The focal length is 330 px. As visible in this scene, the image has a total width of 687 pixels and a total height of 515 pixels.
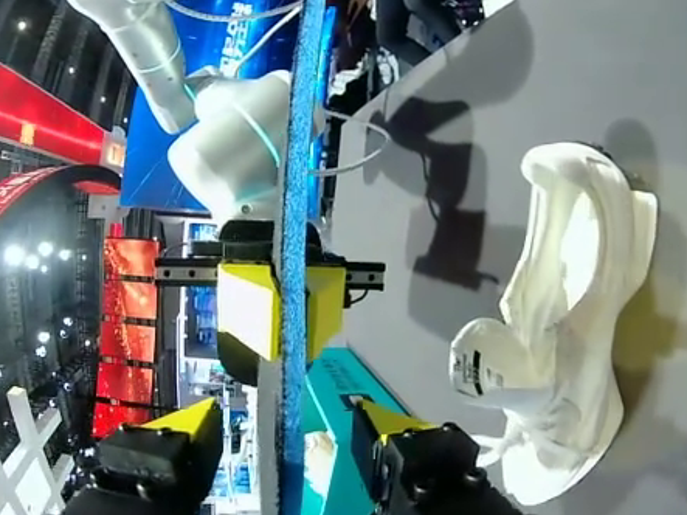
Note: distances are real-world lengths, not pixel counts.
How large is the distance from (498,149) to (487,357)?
0.913 feet

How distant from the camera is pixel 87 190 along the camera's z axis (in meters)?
4.95

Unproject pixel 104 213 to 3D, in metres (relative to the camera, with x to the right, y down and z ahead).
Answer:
(-4.933, -1.046, 5.519)

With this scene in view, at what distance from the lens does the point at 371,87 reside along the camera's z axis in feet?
8.62

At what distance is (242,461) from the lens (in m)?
4.60

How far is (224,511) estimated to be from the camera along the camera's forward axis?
13.099 feet

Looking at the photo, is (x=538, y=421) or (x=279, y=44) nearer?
(x=538, y=421)

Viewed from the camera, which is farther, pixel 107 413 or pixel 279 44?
pixel 107 413

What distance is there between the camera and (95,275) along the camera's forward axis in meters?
5.35

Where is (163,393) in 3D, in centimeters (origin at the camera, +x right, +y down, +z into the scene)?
(-374.0, 283.6, 572.7)

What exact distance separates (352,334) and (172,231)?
629.5 cm

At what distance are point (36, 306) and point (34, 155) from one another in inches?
103.52

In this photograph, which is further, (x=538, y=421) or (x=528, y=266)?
(x=528, y=266)

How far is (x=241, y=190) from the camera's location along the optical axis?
0.32 metres

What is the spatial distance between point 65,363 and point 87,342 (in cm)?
74.9

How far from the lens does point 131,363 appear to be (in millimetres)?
5533

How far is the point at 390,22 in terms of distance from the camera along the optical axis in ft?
4.52
